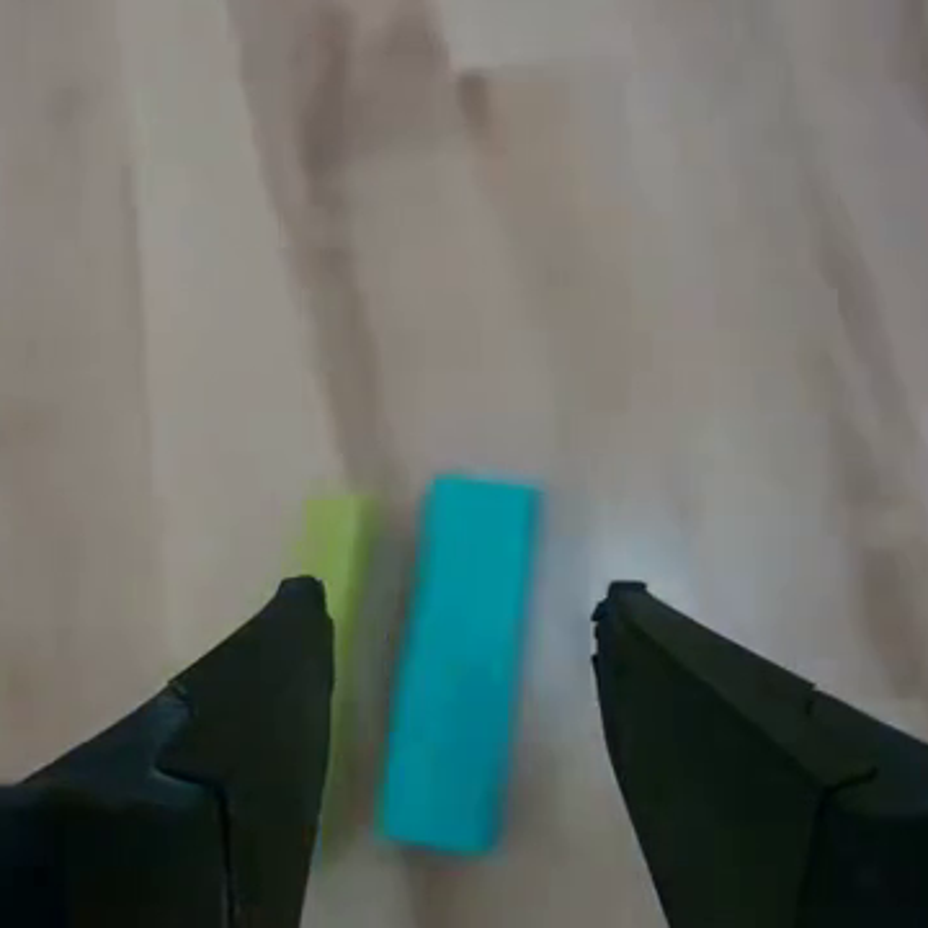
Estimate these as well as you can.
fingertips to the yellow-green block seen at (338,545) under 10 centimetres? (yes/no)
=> Yes
